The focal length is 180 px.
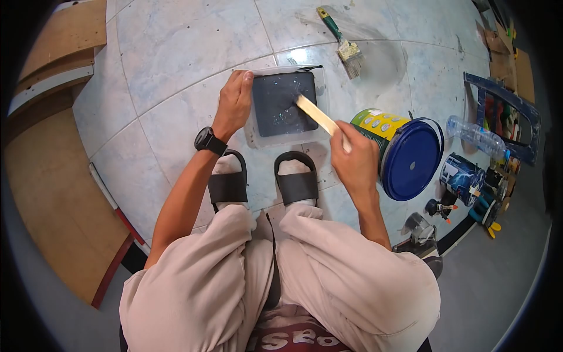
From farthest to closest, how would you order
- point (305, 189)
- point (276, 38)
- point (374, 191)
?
point (305, 189) > point (276, 38) > point (374, 191)

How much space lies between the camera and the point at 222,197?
0.442m

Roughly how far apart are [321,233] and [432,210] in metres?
0.736

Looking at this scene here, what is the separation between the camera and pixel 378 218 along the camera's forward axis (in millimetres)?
288

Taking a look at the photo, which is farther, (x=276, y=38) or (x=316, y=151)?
(x=316, y=151)

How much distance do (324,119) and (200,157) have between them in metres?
0.243

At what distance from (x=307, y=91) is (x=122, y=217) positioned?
0.754m

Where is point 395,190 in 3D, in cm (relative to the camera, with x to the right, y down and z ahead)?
(23.9, 3.4, 32.3)

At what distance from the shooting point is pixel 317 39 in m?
0.344

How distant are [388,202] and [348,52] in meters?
0.548

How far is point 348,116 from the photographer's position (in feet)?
1.445

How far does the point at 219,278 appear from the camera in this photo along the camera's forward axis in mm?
172

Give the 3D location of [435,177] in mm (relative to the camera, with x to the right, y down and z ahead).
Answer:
(695, 13, 589)

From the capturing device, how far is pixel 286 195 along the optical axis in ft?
1.543

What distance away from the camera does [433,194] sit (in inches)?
24.87

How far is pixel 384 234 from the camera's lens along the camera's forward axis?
294mm

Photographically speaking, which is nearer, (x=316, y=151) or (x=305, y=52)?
(x=305, y=52)

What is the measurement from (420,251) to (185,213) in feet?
3.216

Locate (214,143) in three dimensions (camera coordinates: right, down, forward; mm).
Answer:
(-119, -56, 310)

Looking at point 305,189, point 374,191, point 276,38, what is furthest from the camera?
point 305,189

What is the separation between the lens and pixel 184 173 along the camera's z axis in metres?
0.304

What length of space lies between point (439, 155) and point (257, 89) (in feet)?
1.485
